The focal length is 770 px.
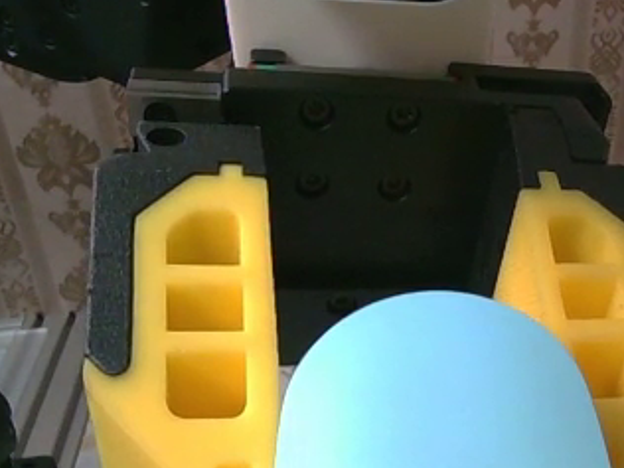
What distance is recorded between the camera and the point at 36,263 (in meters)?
0.771

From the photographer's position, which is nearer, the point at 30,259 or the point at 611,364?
the point at 611,364

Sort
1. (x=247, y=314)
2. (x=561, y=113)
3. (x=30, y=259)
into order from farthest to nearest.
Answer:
(x=30, y=259), (x=561, y=113), (x=247, y=314)

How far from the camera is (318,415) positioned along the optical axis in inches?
3.64

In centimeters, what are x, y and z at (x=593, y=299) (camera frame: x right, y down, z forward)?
(4.6, 1.0, 12.1)

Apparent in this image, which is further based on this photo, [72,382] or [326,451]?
[72,382]

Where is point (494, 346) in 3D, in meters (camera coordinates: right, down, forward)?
(0.023, 0.014, 0.095)

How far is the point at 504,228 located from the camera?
0.143 meters

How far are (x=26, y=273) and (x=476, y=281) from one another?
0.683m

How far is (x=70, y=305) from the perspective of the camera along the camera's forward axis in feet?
2.599

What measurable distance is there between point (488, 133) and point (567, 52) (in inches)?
23.67

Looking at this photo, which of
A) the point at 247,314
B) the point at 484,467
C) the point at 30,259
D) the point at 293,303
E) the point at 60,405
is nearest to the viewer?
the point at 484,467

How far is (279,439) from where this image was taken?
9.4 centimetres

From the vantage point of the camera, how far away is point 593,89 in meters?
0.159

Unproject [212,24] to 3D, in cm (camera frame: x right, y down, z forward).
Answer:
(-2.7, -5.8, 23.1)

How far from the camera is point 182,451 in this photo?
0.331 feet

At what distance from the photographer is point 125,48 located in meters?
0.228

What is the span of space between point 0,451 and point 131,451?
398 millimetres

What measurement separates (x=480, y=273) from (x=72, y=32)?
0.142 m

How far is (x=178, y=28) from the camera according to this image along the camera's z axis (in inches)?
8.87

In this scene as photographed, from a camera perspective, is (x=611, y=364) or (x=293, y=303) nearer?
(x=611, y=364)

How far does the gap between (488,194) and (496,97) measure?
2.0cm

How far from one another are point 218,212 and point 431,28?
0.060m
